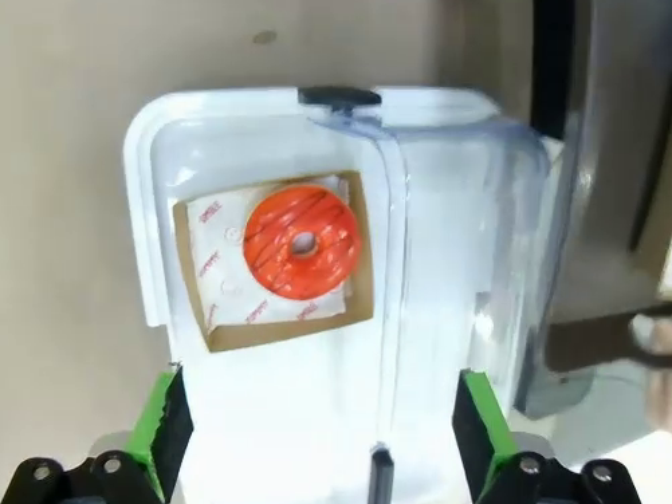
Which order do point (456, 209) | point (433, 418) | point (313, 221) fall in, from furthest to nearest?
1. point (433, 418)
2. point (456, 209)
3. point (313, 221)

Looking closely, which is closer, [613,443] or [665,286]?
[665,286]

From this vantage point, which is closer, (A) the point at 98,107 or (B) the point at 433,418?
(A) the point at 98,107

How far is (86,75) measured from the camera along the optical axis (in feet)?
1.021

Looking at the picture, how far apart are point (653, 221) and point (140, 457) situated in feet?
0.873

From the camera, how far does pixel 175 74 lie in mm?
329

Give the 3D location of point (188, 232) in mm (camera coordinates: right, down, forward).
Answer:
(-112, -15, 357)

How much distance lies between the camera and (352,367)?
451mm

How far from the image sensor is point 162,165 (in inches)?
13.19

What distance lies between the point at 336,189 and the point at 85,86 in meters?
0.207

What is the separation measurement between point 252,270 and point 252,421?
0.170 m

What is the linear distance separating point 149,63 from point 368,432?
404 mm

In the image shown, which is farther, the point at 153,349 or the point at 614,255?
the point at 153,349

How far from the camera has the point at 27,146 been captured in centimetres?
31.6

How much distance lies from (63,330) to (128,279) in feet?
0.263

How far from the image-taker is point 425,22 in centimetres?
36.1

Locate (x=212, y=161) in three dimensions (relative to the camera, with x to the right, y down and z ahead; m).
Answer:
(-0.091, -0.067, 0.346)

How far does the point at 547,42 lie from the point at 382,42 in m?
0.159

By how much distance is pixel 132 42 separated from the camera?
31.2cm

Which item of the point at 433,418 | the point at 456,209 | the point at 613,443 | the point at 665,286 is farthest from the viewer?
the point at 613,443

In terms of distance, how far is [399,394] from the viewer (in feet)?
1.567

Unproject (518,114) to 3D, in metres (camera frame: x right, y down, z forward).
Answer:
(0.168, -0.125, 0.412)

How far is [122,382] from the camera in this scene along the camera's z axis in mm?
403
